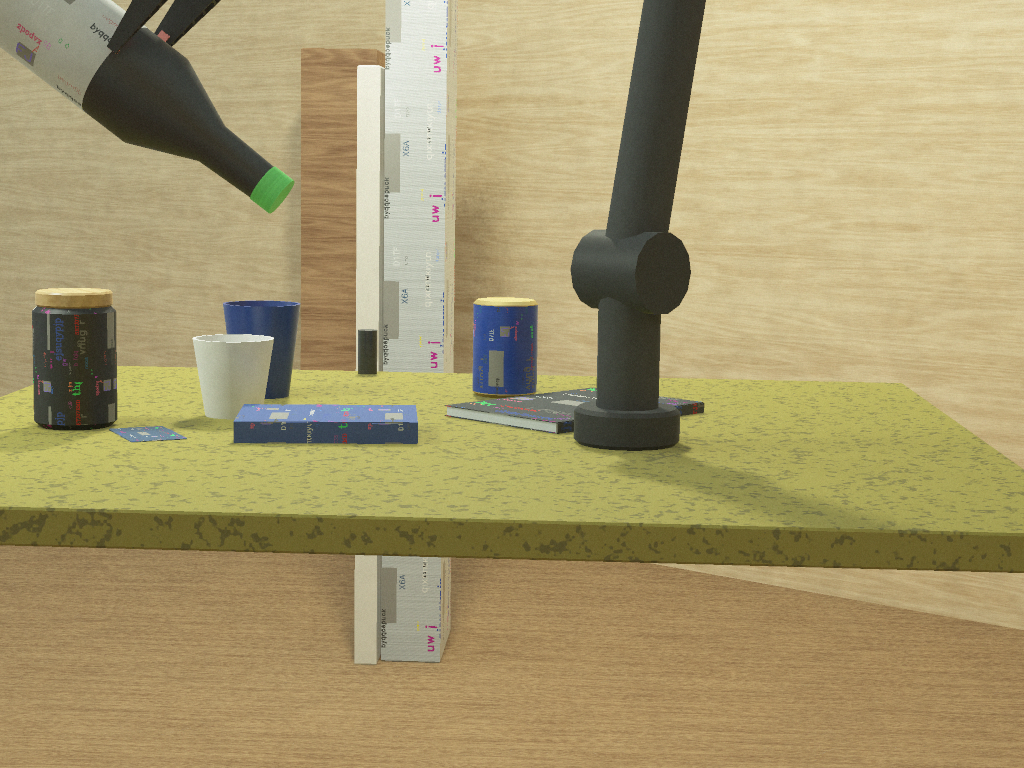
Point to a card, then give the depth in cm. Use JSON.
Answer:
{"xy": [147, 434], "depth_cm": 165.3}

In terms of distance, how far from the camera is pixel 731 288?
4.341m

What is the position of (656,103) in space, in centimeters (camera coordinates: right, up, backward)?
(13.5, 26.1, -160.7)

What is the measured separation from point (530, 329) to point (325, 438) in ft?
1.334

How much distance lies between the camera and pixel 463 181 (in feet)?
15.861

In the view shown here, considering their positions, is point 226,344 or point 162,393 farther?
point 162,393

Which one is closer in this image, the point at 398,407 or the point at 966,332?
the point at 398,407

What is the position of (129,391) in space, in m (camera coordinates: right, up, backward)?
(-0.436, -0.009, -1.967)

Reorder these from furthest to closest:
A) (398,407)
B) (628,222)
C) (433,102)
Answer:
(433,102) → (398,407) → (628,222)

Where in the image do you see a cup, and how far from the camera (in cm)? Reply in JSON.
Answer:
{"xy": [232, 371], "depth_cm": 175.2}

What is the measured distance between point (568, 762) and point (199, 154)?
1.993 m

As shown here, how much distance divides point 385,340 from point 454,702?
74.5cm

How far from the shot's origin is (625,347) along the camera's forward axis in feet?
5.299

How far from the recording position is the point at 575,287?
1.641 m

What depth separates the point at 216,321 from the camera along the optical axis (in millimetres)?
5497

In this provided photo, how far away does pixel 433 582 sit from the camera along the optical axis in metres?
3.589

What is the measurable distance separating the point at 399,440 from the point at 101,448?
274 millimetres

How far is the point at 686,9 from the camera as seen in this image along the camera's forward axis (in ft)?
5.283

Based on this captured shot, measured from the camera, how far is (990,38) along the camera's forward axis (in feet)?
12.719
